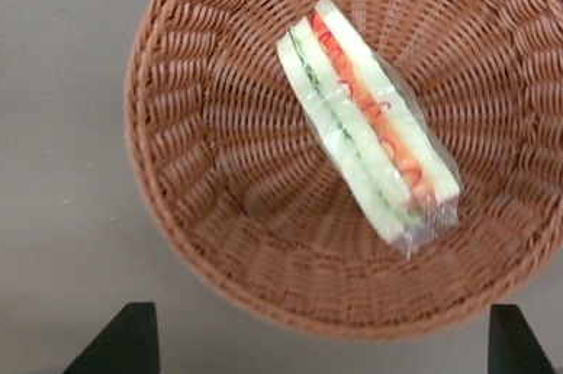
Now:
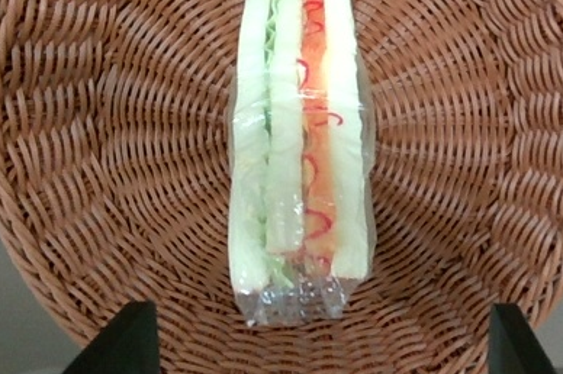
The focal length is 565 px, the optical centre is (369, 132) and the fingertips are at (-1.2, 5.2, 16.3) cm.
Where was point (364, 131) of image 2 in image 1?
[408, 103]
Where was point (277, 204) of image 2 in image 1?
[383, 178]
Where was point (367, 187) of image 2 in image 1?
[431, 136]
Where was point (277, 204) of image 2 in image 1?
[383, 178]
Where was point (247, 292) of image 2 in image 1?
[395, 238]
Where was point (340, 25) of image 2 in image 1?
[352, 42]
